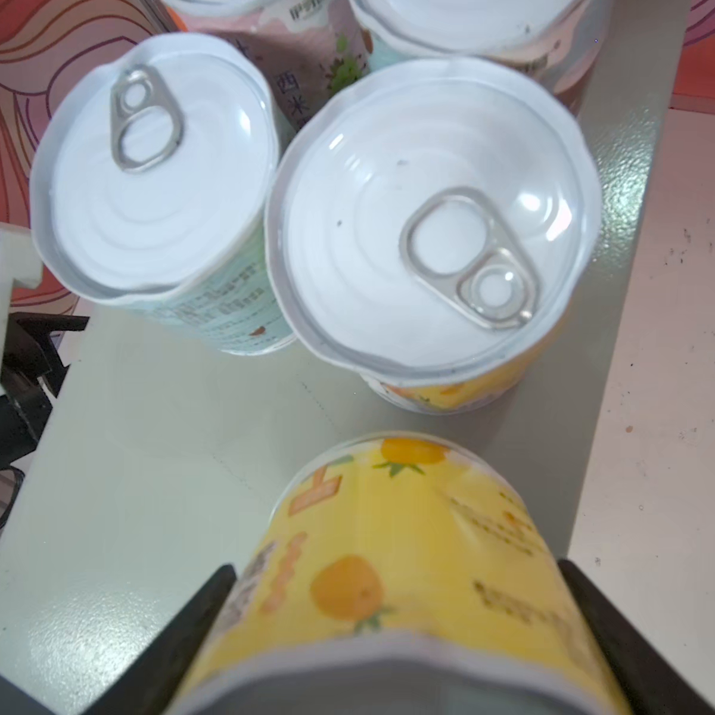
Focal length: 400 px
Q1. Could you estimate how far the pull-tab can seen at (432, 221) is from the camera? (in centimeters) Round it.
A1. Roughly 9 cm

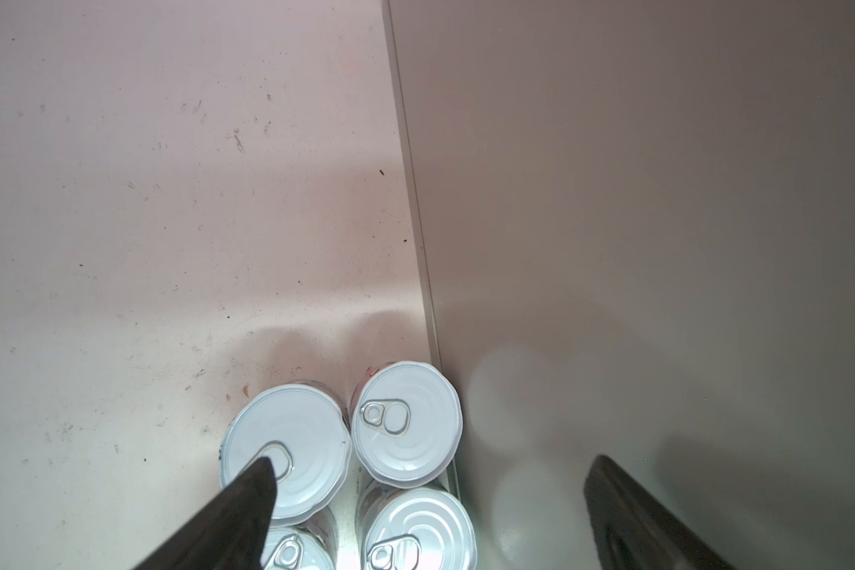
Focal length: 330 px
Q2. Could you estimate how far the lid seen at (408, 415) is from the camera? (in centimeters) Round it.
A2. Roughly 22 cm

